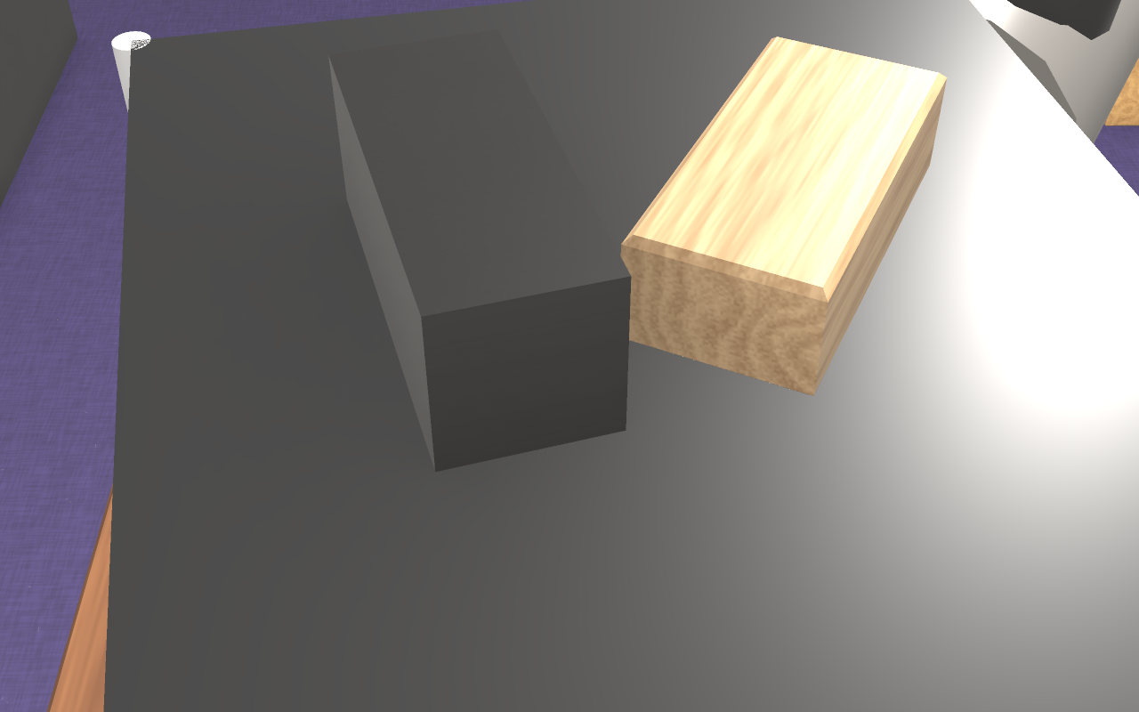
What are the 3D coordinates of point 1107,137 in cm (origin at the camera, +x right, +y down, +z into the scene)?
(76.1, -30.9, 203.5)

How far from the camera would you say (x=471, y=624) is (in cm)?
20.2

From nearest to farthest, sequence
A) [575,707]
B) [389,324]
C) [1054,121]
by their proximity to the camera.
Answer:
[575,707] < [389,324] < [1054,121]

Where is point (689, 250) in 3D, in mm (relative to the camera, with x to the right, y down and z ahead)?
(19, -17, 229)

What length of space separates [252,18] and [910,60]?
6.946ft

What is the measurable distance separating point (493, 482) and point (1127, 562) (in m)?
0.095

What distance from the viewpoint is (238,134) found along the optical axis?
295 millimetres

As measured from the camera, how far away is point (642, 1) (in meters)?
0.338

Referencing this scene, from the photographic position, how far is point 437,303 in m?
0.205

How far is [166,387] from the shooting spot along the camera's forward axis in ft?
0.782

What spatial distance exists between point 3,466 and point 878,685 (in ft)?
4.967

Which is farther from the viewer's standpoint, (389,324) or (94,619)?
(94,619)

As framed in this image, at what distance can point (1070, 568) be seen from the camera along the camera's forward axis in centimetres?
20.9

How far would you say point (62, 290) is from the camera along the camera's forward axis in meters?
1.783

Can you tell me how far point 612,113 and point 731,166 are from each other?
0.061 metres

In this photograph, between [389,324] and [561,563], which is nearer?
[561,563]

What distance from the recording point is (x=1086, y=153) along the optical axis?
29.0 cm
